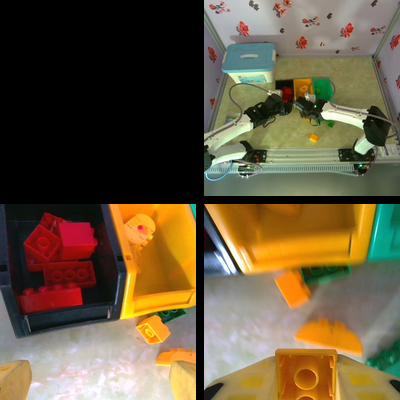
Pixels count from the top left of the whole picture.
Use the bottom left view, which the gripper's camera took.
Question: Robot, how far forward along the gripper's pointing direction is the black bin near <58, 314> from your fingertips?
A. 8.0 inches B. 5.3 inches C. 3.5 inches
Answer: C. 3.5 inches

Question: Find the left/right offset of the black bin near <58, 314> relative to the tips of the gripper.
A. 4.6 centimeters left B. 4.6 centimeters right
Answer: A. 4.6 centimeters left

